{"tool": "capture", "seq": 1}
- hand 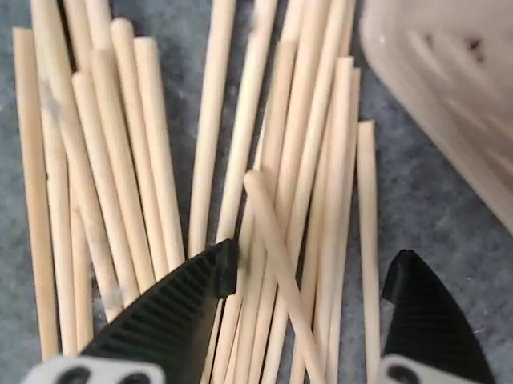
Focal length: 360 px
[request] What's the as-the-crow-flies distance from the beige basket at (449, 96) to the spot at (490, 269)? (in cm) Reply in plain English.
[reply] Around 6.6 cm.
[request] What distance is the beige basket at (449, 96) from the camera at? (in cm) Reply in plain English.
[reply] 10.1 cm, roughly.
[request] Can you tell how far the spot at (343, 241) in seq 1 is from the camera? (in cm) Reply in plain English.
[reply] 12.0 cm or so.
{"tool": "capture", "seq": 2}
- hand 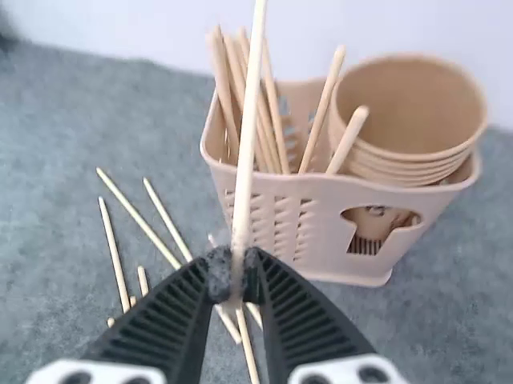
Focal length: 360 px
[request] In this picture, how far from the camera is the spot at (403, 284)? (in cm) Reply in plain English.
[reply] Roughly 31.3 cm from the viewpoint.
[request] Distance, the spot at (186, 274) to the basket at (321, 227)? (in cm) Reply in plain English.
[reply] 14.0 cm
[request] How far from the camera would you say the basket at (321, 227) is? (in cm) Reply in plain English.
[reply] Approximately 23.6 cm.
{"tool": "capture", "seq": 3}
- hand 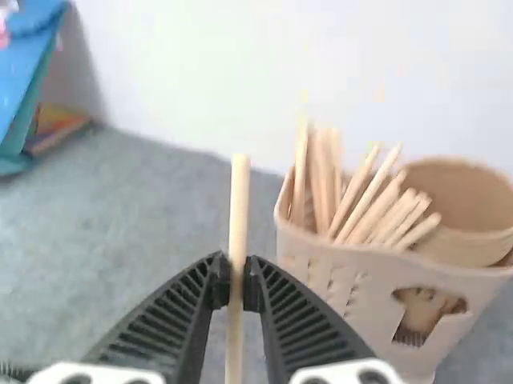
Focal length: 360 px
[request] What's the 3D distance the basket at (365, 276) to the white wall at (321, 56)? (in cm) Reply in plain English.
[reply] 25.5 cm
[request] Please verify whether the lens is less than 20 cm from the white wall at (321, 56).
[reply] no
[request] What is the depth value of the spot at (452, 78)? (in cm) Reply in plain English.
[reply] 35.6 cm from the camera.
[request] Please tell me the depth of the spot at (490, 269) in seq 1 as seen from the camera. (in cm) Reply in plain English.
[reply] The spot at (490, 269) in seq 1 sits about 12.7 cm away.
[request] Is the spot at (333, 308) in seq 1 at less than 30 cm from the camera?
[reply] yes
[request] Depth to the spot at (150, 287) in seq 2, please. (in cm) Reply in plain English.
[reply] I'd say 31.8 cm.
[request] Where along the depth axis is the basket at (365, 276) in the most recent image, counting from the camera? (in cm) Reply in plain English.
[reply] It's about 23.6 cm away.
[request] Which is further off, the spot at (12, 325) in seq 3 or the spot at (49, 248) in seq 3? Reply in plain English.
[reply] The spot at (49, 248) in seq 3 is further away.
